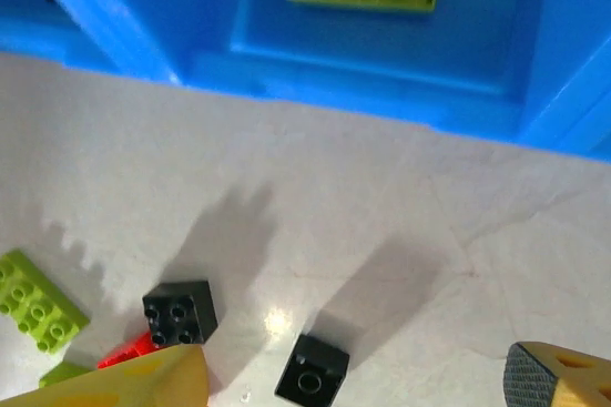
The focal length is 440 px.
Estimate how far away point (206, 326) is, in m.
0.25
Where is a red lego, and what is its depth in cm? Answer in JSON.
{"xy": [126, 348], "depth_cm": 25.3}
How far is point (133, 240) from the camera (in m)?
0.26
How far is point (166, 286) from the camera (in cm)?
25.2
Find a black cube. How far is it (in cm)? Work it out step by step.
Location: (316, 368)
Edge pixels: (300, 404), (327, 343)
Span in the image = √((327 - 300)² + (404 - 343)²) = 67 px
Real span ≈ 3.6 cm
Distance from the camera = focal length × real span / span in the image = 440 × 3.6 / 67 = 23.6 cm
